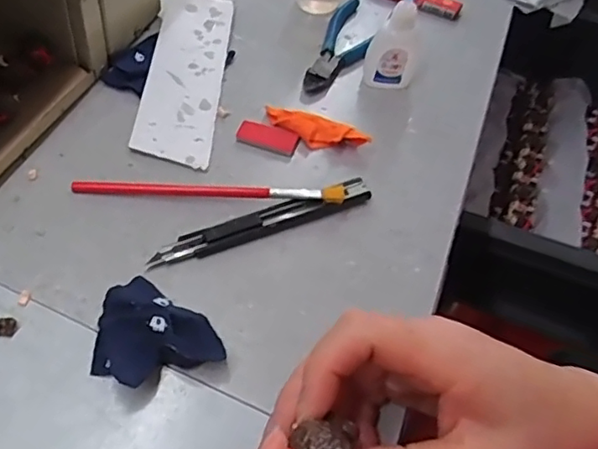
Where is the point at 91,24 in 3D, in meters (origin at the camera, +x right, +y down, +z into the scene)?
(-0.144, -0.139, 0.385)

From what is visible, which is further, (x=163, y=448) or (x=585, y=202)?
(x=585, y=202)

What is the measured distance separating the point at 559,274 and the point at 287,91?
28.6 cm

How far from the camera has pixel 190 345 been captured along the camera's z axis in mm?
295

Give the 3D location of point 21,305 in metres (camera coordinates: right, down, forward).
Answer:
(-0.150, 0.044, 0.302)

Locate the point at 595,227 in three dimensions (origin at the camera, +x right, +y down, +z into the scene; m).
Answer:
(0.314, 0.000, 0.688)

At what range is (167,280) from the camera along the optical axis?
32.4cm

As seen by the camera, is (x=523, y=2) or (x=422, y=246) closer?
(x=422, y=246)

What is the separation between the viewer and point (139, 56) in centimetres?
43.1

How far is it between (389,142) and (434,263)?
0.323 feet

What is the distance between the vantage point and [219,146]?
392 mm

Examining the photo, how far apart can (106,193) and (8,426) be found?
0.477 feet

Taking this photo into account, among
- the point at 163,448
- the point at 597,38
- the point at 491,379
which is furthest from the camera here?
the point at 597,38

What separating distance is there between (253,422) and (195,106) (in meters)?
0.223

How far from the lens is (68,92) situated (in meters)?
0.386

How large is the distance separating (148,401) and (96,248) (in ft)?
0.316

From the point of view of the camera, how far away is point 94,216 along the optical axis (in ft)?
1.130

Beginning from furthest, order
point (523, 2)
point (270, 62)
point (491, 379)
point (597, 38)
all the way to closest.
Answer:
point (597, 38) → point (523, 2) → point (270, 62) → point (491, 379)

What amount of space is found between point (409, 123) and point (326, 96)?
64mm

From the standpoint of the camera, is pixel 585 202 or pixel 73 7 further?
pixel 585 202

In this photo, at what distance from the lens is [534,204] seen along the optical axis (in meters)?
0.699

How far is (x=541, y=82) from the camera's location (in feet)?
2.710

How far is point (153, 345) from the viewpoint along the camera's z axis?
0.288 metres
